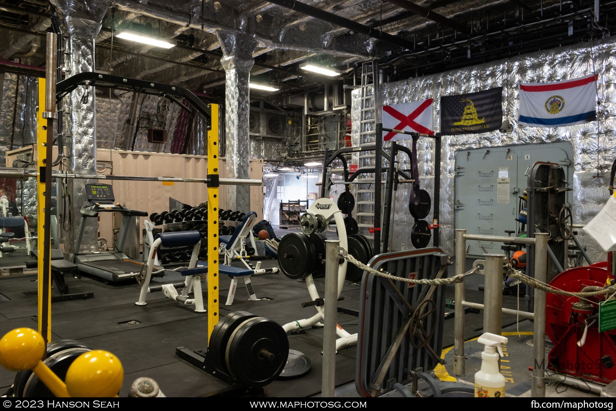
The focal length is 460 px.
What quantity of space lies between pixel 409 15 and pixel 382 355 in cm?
779

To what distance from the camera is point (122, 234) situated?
7695 millimetres

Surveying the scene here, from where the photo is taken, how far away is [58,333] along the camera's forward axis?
405 cm

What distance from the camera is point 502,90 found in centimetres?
812

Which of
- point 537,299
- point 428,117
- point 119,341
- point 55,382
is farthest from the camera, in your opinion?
point 428,117

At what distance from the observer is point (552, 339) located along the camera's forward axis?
3.15 meters

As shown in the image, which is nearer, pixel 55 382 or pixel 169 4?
pixel 55 382

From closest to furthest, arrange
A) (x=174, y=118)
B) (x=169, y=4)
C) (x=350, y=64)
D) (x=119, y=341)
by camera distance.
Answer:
(x=119, y=341) → (x=169, y=4) → (x=350, y=64) → (x=174, y=118)

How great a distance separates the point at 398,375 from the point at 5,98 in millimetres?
11415

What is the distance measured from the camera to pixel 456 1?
8.02m

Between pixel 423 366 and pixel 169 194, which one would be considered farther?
pixel 169 194

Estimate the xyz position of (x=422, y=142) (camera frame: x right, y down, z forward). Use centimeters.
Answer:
(234, -128, 930)

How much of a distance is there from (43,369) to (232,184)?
2024 mm

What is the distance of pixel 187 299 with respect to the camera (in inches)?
203

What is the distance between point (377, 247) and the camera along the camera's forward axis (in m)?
5.27

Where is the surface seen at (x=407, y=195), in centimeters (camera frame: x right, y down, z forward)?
(206, -20, 948)

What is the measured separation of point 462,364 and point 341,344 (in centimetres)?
96

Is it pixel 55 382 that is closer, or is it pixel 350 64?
pixel 55 382

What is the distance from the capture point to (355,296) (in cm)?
580

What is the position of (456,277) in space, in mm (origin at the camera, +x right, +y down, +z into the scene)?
(764, 370, 2340)

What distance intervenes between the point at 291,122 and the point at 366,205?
6579 millimetres

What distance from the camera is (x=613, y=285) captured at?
234 cm

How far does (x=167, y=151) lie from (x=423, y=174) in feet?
25.9
